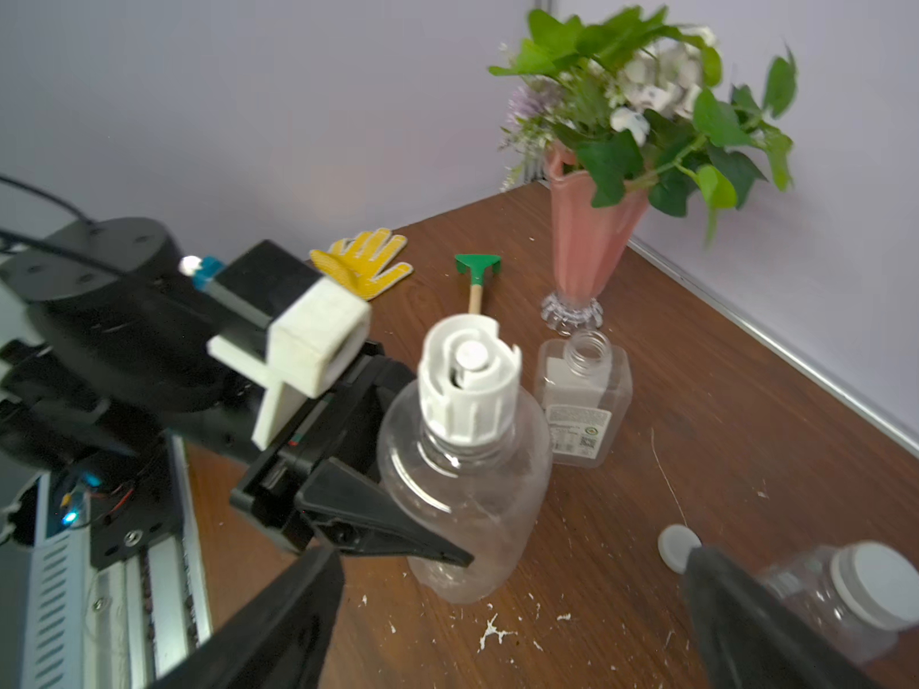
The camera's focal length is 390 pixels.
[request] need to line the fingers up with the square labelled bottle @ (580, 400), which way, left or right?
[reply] Right
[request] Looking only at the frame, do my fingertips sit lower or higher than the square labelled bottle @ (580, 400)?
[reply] Lower
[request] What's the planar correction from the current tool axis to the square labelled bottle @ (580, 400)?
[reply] 7.6 centimeters to the right, then 10.9 centimeters down
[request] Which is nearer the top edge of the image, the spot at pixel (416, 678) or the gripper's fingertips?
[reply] The gripper's fingertips
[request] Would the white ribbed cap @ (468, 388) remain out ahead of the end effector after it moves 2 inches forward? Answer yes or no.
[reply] No
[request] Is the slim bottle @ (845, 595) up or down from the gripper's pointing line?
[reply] Down
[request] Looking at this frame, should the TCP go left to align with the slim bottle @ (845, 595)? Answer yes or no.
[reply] No
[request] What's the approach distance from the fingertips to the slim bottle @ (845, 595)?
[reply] Approximately 8.6 centimeters
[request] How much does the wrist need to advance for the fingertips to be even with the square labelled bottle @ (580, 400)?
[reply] Approximately 23.3 centimeters
